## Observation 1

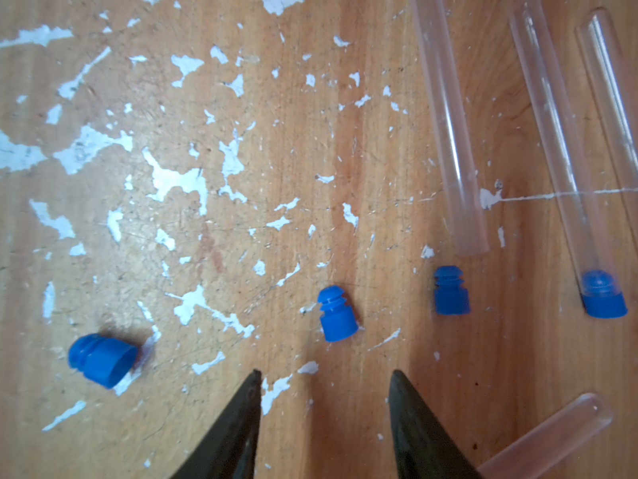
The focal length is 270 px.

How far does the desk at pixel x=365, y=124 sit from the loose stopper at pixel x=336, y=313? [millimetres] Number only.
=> 88
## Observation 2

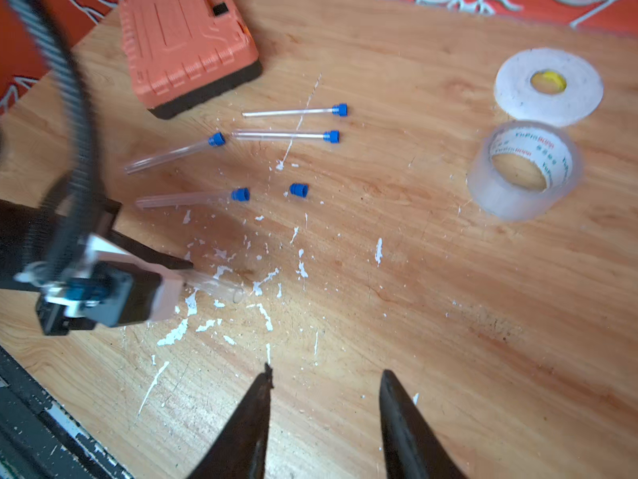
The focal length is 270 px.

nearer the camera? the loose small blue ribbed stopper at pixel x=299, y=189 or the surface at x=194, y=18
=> loose small blue ribbed stopper at pixel x=299, y=189
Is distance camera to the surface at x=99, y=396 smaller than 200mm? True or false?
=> False
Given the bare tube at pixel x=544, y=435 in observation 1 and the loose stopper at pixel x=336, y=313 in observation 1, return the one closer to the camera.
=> loose stopper
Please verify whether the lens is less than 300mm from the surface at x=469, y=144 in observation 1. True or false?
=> True
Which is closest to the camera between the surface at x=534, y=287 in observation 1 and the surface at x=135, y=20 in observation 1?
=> surface at x=135, y=20 in observation 1
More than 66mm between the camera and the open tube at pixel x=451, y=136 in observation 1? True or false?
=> True
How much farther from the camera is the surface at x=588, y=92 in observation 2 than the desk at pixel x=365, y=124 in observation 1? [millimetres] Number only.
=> 193
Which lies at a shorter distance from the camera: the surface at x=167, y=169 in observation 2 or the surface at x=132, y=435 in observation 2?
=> surface at x=132, y=435 in observation 2
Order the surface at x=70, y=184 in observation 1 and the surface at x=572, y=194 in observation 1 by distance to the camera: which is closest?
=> surface at x=70, y=184 in observation 1
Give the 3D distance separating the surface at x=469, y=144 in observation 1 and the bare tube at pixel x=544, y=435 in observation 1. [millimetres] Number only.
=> 154
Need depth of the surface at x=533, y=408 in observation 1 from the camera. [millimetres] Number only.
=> 146
